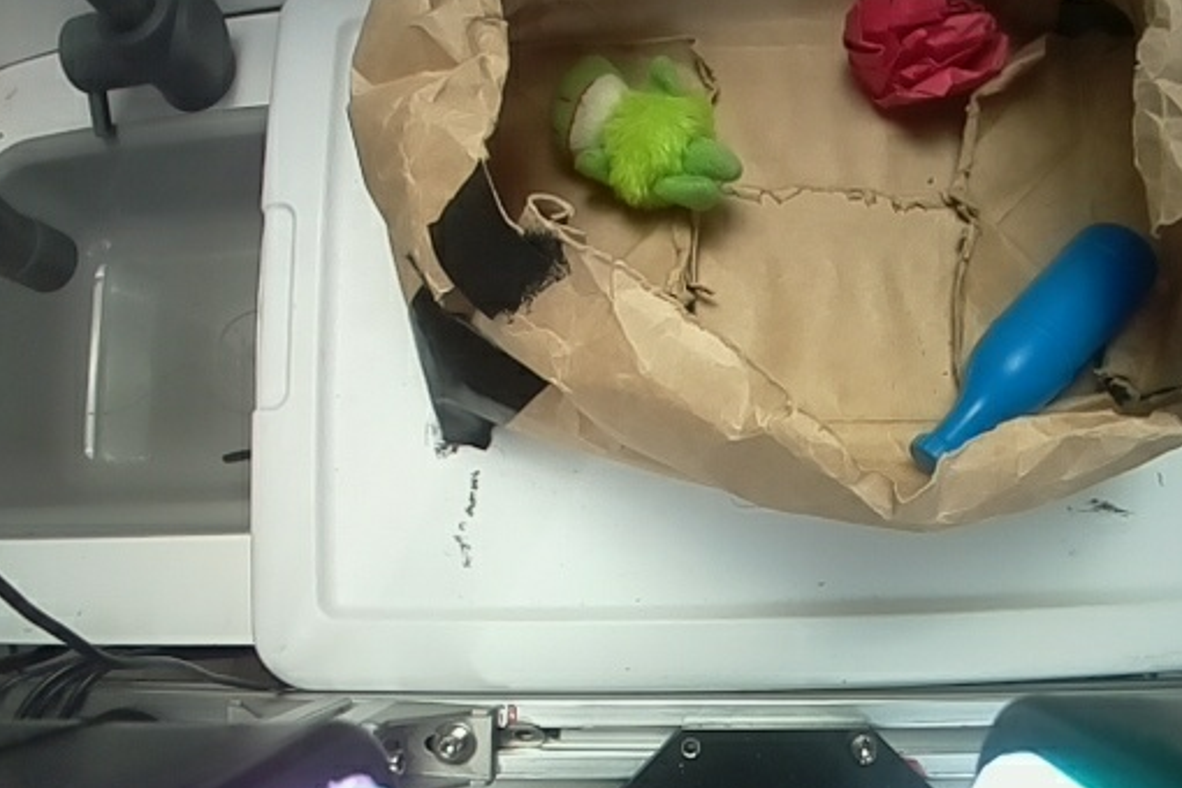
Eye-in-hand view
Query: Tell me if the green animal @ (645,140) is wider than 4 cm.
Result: yes
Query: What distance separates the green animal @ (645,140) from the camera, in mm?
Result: 258
